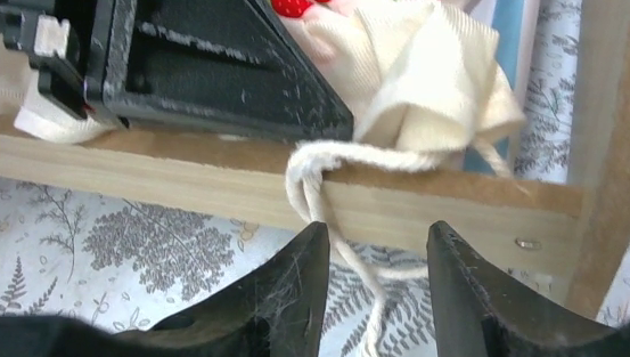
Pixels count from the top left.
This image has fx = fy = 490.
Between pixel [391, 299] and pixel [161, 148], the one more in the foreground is pixel [161, 148].
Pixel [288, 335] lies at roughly 89 mm from the camera.
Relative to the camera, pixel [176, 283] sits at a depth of 329 mm.
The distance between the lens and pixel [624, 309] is 238 mm.
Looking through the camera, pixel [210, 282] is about 322 mm away.
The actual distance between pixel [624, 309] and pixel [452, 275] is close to 200 mm.
